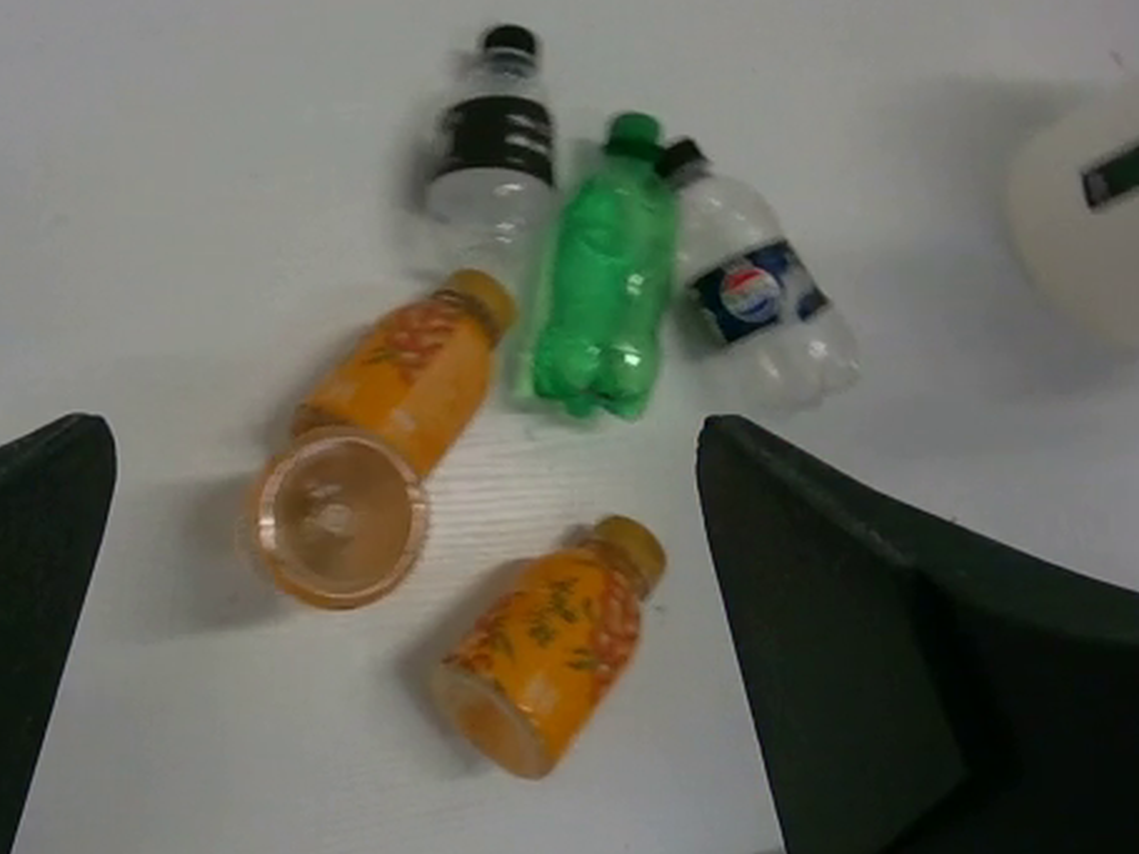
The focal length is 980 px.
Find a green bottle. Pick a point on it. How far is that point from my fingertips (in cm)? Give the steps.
Where the fingertips would meet: at (402, 435), depth ≈ 14.9 cm
Green bottle: at (598, 278), depth ≈ 47.1 cm
Forward = object depth - fingertip depth = 47.1 - 14.9 = 32.2 cm
Right of the fingertips ≈ 8.1 cm
Down from the fingertips ≈ -4.0 cm
Total distance = √(forward² + right² + down²) = √(32.2² + 8.1² + (-4.0)²) = 33.4 cm
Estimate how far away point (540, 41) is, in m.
0.545
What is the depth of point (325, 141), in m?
0.490
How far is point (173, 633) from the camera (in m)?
0.409
